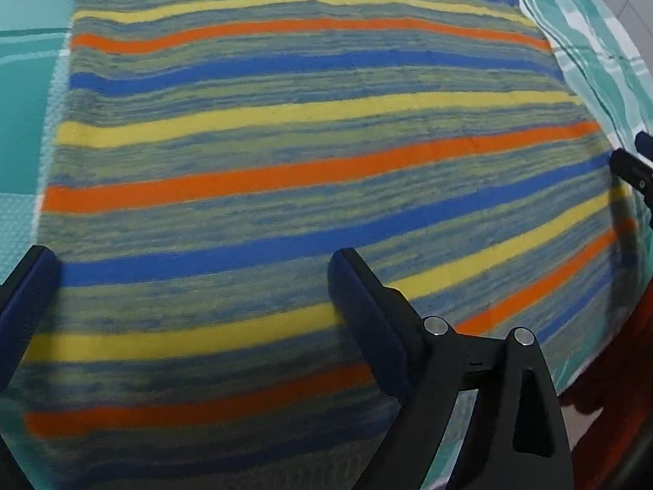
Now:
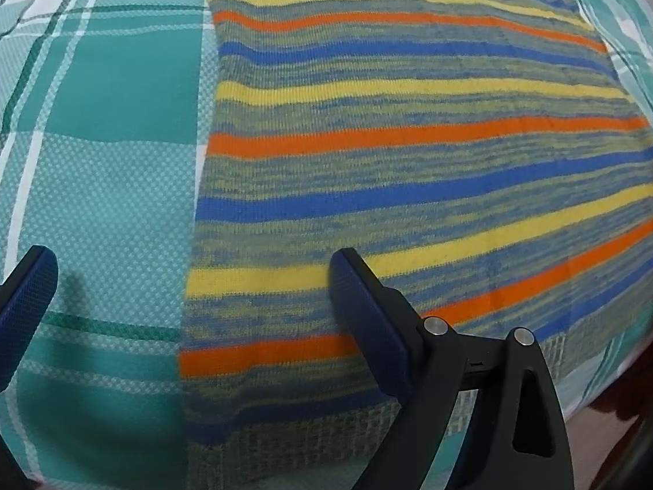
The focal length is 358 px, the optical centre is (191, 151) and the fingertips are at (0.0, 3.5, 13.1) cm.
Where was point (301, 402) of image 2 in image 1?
[158, 464]
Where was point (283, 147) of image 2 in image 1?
[120, 198]
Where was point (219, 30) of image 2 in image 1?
[72, 58]
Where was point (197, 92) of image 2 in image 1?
[42, 133]
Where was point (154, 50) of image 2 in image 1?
[6, 85]
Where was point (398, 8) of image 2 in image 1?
[288, 15]
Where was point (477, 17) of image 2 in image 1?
[389, 18]
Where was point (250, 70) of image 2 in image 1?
[98, 104]
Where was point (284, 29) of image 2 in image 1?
[147, 50]
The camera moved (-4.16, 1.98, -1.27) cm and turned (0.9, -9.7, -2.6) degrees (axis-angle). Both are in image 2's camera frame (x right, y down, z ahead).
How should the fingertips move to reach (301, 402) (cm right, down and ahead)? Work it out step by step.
Match in image 1: (158, 464)
Lens distortion: too large to triangulate
Depth ≈ 9.6 cm
Right of the camera ≈ 3.8 cm
Down from the camera ≈ 8.6 cm
From the fingertips = (right, down, depth) - fingertips = (3.8, 8.6, 9.6) - (0.0, 3.5, 13.1) = (3.8, 5.1, -3.5) cm
Between the fingers? no
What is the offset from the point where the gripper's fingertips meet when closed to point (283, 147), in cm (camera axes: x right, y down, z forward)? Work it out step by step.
Match in image 1: (120, 198)
Lens distortion: small
With the camera's turn undone = (120, 198) rotated by (-0.9, 9.7, 2.6) degrees = (179, 201)
Parallax in x = 179 - 283 = -104 px
Pixels from centre = 179 - 191 = -12 px
Depth = (focal length * move right - pixels from centre * move ahead) / parallax = (358 * (-4.16) - (-12) * (-1.27)) / (-104) = (-1489.28 - 15.24) / (-104) = -1504.52 / (-104) = 14.5 cm
Right of the camera = (x - centre x) * depth / focal length = (283 - 191) * 14.5 / 358 = 3.7 cm
Down from the camera = (y - centre y) * depth / focal length = (147 - 151) * 14.5 / 358 = -0.2 cm
From the fingertips = (right, down, depth) - fingertips = (3.7, -0.2, 14.5) - (0.0, 3.5, 13.1) = (3.7, -3.7, 1.4) cm
Between the fingers? no
